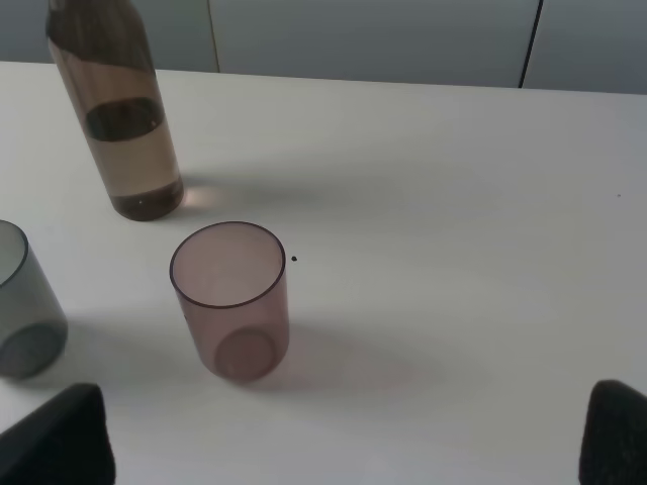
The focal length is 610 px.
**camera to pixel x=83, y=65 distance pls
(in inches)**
16.6 inches

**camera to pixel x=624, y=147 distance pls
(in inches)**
24.1 inches

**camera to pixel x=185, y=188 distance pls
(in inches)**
22.2 inches

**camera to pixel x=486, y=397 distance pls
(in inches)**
15.9 inches

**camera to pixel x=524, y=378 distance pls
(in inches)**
16.3 inches

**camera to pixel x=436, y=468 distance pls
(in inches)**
14.6 inches

